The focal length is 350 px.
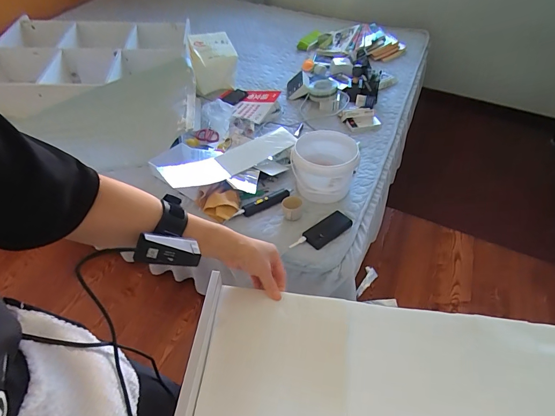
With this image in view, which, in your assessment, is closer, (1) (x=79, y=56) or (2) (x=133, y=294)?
(2) (x=133, y=294)

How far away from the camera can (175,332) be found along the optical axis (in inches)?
49.20

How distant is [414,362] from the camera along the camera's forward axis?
0.499 metres

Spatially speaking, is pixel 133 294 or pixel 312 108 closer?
pixel 133 294

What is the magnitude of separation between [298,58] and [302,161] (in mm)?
993

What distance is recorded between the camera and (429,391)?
483 millimetres

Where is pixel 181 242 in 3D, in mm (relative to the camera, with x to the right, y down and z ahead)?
(-114, 40, 411)

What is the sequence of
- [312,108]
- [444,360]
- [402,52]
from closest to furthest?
[444,360] < [312,108] < [402,52]

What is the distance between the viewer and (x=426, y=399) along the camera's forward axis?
18.82 inches

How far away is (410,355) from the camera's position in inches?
19.75

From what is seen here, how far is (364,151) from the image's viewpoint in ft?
4.239

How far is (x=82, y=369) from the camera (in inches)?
14.19

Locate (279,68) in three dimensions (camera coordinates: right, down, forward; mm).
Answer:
(8, -691, 1723)

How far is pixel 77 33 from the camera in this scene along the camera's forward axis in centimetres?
159.8

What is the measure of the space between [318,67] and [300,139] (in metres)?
0.686

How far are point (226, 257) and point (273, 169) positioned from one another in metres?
0.710

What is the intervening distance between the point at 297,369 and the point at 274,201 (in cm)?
62.0

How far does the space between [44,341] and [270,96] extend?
4.285ft

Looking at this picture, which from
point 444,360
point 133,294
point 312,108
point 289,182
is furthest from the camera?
point 312,108

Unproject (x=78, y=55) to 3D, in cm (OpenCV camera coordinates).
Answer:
(-88.2, -67.6, 153.8)

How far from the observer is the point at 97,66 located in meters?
1.467

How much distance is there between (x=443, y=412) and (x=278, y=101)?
127.2cm

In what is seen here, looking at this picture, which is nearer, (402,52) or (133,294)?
(133,294)
